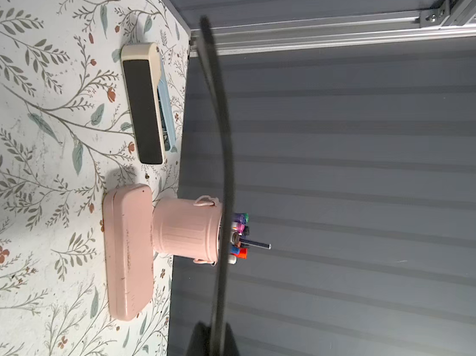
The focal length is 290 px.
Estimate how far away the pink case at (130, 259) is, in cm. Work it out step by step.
Physical size: about 16.7 cm
Edges: (126, 186), (134, 317)
Size in pixels = sqrt((134 - 126)^2 + (317 - 186)^2) = 131 px
Distance from the camera = focal length * physical size / size in pixels = 290 * 16.7 / 131 = 37.0 cm
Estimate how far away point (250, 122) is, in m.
0.589
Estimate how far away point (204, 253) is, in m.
0.442
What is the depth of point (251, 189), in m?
0.581
